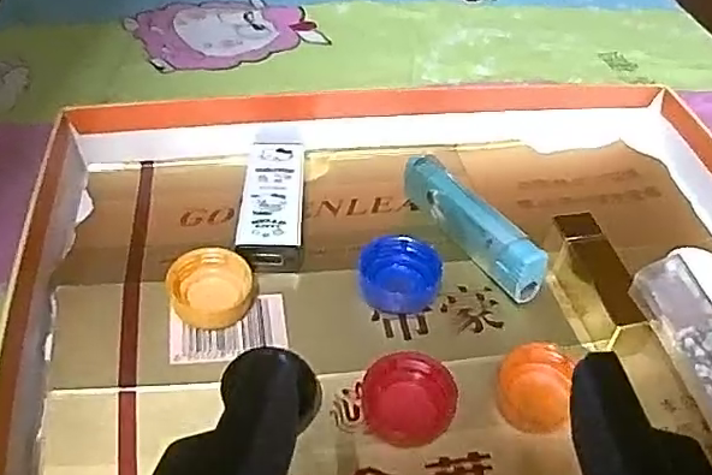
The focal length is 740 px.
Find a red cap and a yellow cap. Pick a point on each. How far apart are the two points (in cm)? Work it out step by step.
Red cap: at (410, 395), depth ≈ 22.5 cm
Yellow cap: at (209, 286), depth ≈ 24.9 cm
Difference across the image ≈ 7.7 cm
Depth difference = 24.9 − 22.5 = 2.4 cm
Straight-line distance = √(difference across the image² + depth difference²) = √(7.7² + 2.4²) = 8.1 cm
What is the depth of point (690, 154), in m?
0.351
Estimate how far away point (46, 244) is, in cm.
25.2
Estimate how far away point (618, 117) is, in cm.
37.3
